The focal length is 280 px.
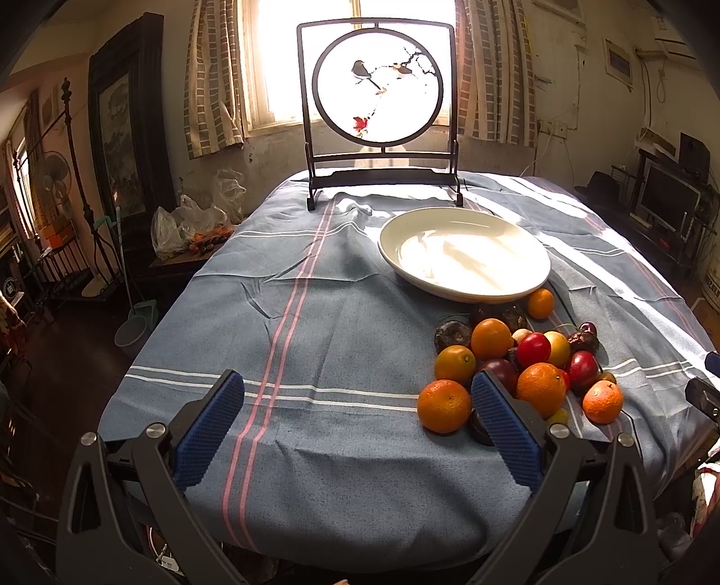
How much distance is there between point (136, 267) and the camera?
1272 mm

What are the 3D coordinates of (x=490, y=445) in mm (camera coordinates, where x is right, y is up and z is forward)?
(101, -114, 170)

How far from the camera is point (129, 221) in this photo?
1178 mm

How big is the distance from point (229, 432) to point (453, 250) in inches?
14.73

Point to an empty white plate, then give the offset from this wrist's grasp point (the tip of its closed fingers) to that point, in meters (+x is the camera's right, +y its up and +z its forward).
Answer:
[464,251], offset (0.164, 0.101, 0.267)

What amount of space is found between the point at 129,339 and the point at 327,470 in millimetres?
1576

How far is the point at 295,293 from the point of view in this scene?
1.141ft

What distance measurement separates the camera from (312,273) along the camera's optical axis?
1.243 ft

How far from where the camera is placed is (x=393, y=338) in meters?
0.281

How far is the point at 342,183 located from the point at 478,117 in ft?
2.627

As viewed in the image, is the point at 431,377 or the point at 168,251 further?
the point at 168,251

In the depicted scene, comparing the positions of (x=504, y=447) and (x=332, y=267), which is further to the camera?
(x=332, y=267)

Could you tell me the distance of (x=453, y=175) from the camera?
599 mm

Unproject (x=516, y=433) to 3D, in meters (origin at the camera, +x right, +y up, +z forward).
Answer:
(0.050, -0.044, 0.069)

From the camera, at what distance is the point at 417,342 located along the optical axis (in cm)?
27.4

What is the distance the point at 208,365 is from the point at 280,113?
53.65 inches

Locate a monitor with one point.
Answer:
(666, 202)

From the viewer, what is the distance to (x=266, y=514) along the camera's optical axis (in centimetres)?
13.6

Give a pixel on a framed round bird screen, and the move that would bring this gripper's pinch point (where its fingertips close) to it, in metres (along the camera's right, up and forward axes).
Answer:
(380, 112), offset (0.054, 0.447, 0.394)

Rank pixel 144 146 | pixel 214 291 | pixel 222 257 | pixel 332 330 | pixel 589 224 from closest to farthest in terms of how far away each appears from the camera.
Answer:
pixel 332 330
pixel 214 291
pixel 222 257
pixel 589 224
pixel 144 146
